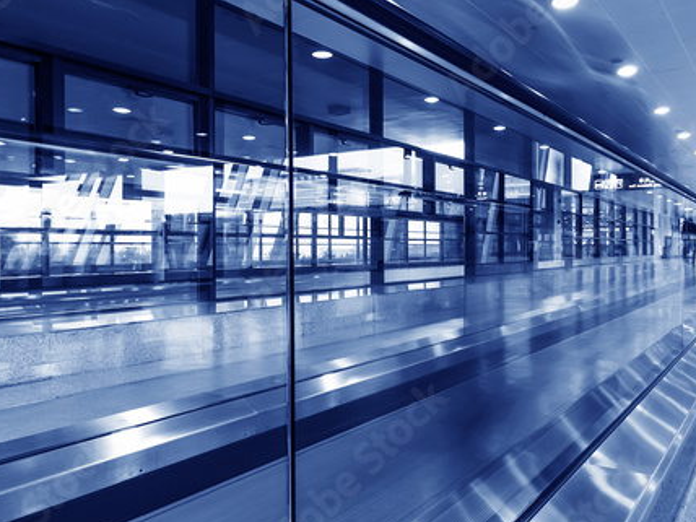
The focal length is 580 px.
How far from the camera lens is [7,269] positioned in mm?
6410

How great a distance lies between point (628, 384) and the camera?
337 cm

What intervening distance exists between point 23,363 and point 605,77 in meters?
9.24

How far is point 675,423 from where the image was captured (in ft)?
8.64

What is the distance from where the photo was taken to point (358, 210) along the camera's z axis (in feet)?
18.6

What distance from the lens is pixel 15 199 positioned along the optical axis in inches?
225

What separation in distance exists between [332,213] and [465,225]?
166 cm

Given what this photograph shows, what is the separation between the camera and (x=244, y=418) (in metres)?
3.31

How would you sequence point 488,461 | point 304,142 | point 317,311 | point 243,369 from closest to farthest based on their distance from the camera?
point 488,461
point 243,369
point 317,311
point 304,142

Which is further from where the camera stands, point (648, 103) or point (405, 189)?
point (648, 103)

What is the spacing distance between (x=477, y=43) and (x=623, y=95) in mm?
4104

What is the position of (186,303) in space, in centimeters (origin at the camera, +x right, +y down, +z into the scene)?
(-143, 40, 575)

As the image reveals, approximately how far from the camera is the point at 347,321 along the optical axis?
5626 mm

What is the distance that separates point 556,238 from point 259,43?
17.5 ft

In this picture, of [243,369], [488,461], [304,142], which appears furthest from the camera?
[304,142]

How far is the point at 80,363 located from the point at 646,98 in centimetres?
1053

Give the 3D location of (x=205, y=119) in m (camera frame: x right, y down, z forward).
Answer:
(-1.50, -1.61, 6.88)

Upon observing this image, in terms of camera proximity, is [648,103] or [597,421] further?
[648,103]

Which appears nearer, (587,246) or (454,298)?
(454,298)

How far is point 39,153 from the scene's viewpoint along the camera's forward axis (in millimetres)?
4713

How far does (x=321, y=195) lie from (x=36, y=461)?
2831mm

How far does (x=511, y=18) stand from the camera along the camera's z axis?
7199 millimetres

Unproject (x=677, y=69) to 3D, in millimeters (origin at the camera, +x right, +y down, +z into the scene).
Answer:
(5494, -3159, 8751)
